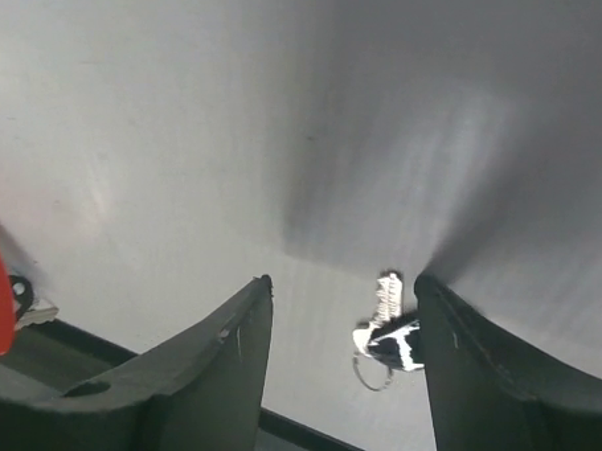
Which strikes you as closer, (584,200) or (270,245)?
(584,200)

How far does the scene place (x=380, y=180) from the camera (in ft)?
0.418

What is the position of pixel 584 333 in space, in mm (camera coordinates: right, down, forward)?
(78, 30, 135)

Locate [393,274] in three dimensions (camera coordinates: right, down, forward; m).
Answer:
(0.028, 0.015, 0.153)

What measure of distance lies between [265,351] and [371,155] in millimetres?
57

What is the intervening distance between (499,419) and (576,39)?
0.063 meters

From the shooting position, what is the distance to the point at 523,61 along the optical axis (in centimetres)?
9.0

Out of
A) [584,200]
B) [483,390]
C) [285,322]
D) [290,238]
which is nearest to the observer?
[483,390]

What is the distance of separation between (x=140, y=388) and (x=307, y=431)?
9.73 inches

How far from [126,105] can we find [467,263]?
10.4 centimetres

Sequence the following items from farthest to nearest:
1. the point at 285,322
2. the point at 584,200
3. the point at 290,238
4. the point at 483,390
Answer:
the point at 285,322, the point at 290,238, the point at 584,200, the point at 483,390

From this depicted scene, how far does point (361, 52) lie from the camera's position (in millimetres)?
104

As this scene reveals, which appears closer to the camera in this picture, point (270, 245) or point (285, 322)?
point (270, 245)

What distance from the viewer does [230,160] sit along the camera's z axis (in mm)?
148

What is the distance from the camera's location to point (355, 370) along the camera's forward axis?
213 mm

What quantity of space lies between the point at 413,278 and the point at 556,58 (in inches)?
3.09

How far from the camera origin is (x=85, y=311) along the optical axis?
29.7cm

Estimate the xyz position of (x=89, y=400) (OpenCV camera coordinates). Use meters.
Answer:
(-0.026, 0.022, 0.066)

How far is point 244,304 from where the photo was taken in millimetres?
119

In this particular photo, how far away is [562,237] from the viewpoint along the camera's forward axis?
115 mm

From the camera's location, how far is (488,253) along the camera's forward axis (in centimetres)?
12.9

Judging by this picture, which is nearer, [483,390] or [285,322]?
[483,390]
